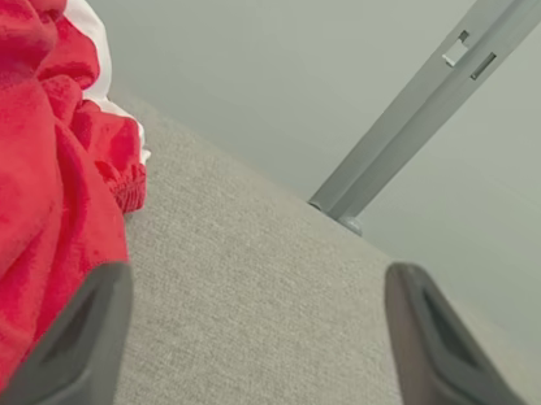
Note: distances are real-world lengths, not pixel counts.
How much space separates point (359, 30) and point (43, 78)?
18.04 inches

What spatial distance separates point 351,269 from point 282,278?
84mm

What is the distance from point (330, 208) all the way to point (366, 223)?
0.06 metres

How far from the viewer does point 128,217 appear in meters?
0.32

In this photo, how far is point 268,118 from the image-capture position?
0.77m

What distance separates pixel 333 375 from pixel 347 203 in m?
0.53

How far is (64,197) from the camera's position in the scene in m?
0.24

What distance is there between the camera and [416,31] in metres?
0.71

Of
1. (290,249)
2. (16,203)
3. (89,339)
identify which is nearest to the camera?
(89,339)

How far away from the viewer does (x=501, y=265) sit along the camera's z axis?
0.87 m

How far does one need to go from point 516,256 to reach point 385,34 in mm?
357

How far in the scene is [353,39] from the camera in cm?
71.8

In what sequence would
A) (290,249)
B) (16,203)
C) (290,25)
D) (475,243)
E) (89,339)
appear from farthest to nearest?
(475,243) > (290,25) > (290,249) > (16,203) > (89,339)

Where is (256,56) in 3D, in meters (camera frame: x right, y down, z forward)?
(-0.016, -0.163, 0.729)

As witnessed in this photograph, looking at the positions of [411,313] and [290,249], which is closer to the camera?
[411,313]

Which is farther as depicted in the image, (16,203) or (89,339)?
(16,203)

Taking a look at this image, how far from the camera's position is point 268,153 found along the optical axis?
2.583 ft

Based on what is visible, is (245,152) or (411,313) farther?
(245,152)

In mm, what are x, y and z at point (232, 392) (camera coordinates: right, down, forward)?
(-16, 81, 266)

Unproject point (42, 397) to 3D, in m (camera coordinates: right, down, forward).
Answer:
(-0.028, 0.024, 0.075)

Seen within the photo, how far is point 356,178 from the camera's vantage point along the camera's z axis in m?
0.81

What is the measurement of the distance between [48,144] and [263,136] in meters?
0.56

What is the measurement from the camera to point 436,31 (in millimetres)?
711
